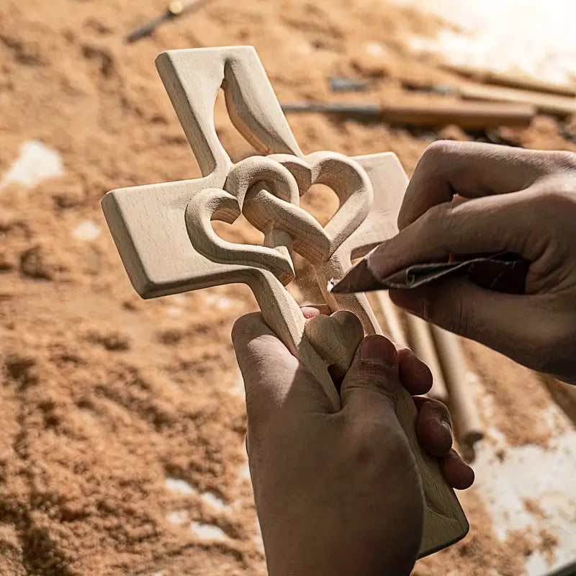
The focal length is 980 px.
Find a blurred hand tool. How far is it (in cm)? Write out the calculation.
Position in the image: (429, 112)
Edges: (282, 108), (533, 117)
Span in the image = sqrt((533 - 282)**2 + (117 - 108)**2) = 251 px
True span ~ 19.0 cm
Depth = focal length * true span / span in the image = 980 * 19.0 / 251 = 74.2 cm
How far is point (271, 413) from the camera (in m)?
0.402
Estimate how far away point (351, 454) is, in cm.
38.4
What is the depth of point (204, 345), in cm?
57.6
